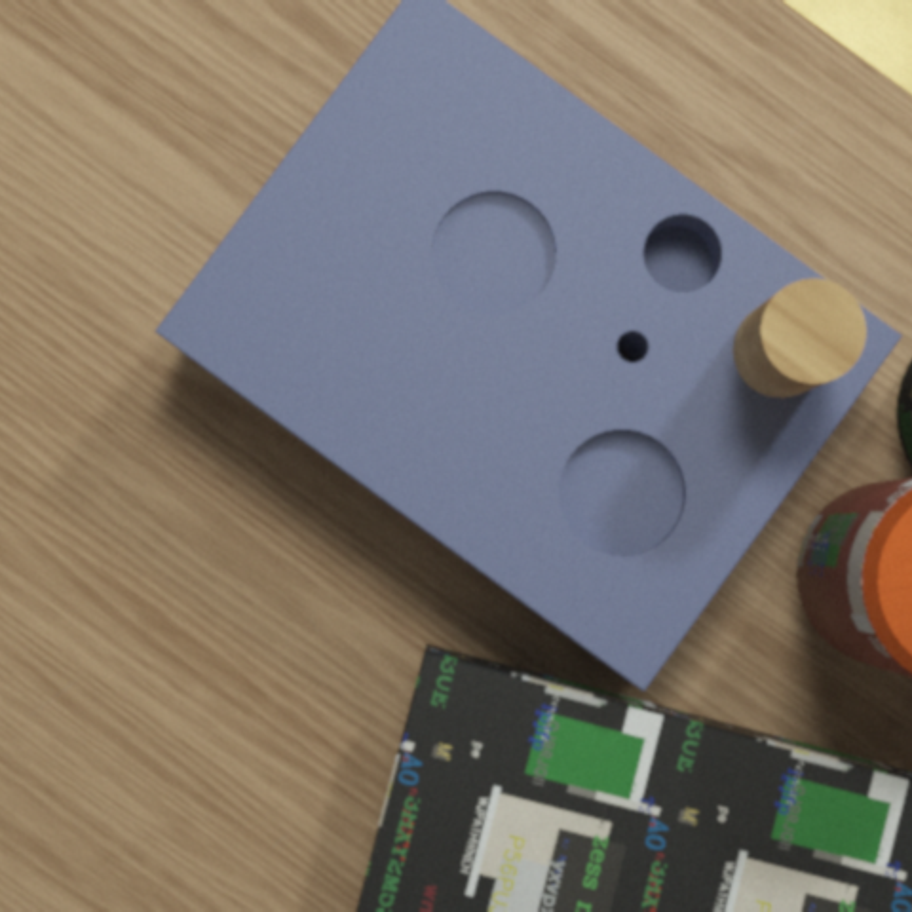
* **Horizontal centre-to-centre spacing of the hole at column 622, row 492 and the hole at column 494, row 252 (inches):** 3.5 inches
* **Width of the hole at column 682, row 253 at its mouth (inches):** 1.0 inches
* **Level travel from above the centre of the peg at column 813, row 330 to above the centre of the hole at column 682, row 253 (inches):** 1.8 inches
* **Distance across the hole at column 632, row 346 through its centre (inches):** 0.4 inches
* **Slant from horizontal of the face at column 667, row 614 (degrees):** 0°
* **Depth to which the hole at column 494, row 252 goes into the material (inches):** 0.2 inches
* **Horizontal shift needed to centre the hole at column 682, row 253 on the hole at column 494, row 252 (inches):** 2.5 inches
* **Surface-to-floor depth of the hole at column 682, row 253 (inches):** 1.0 inches
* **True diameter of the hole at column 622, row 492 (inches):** 1.6 inches
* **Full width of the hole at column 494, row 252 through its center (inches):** 1.6 inches
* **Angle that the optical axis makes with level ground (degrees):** 88°
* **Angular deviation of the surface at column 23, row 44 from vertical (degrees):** 90°
